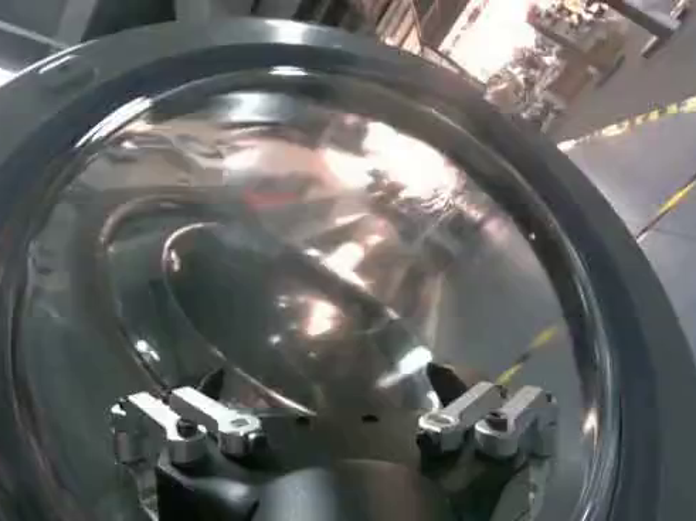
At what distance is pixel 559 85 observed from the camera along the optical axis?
19.793ft

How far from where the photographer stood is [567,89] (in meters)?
5.946

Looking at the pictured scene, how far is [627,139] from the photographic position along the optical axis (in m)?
2.448

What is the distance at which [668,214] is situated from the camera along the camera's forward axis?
142.7 centimetres

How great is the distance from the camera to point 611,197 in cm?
202.2

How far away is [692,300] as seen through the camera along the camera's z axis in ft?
3.371

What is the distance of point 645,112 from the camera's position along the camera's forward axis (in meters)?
2.490

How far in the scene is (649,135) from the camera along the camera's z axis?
2.153 meters

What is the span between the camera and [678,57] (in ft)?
8.748
